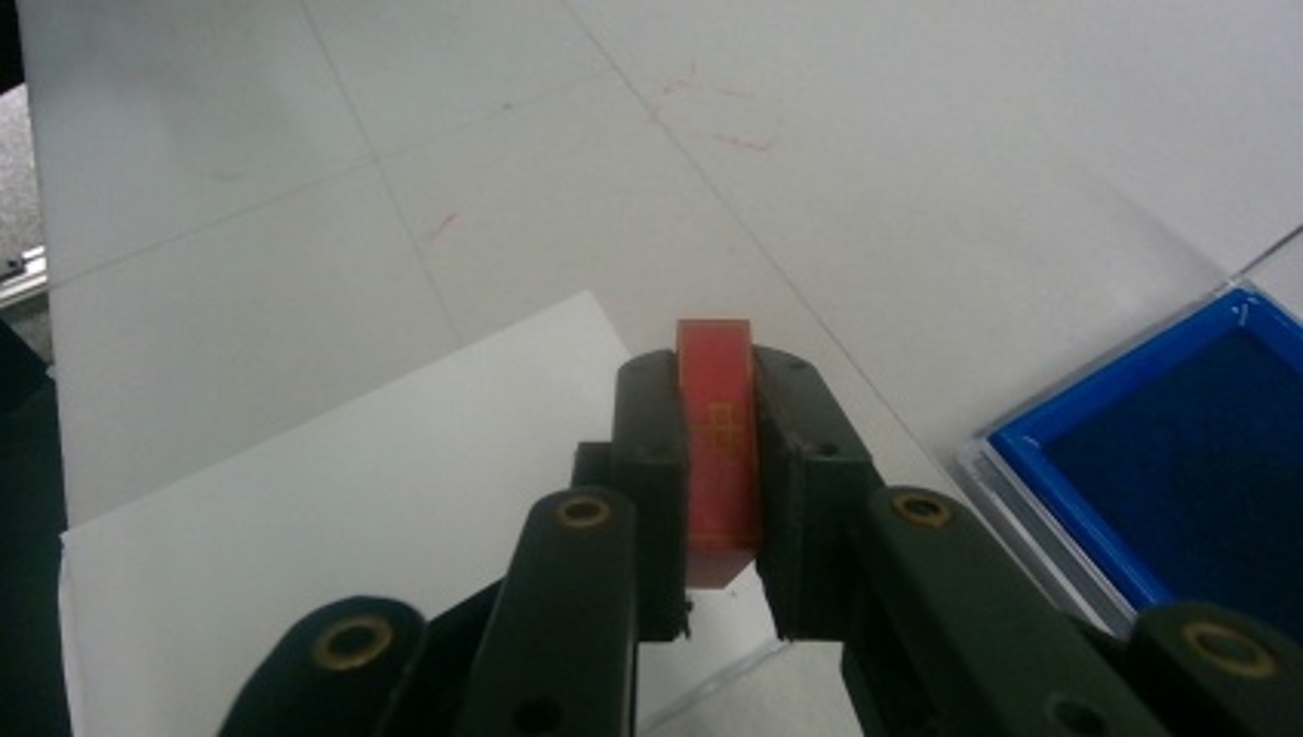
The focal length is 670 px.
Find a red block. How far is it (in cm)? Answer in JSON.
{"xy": [717, 388], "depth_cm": 9.7}
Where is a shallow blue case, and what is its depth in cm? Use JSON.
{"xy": [1157, 456], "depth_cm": 14.8}
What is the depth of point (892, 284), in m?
0.192
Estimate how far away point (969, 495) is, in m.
0.160
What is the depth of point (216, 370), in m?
0.188
